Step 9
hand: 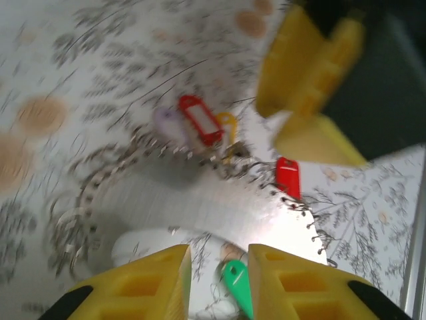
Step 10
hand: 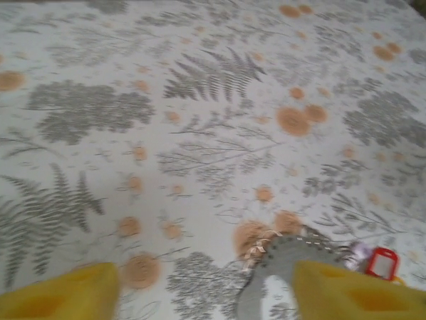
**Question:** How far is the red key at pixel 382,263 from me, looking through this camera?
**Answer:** ~10.7 in

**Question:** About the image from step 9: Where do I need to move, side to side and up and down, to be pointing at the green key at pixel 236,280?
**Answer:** Right 0.5 in / down 3.1 in

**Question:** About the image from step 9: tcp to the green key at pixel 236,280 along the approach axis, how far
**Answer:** ~2.1 in

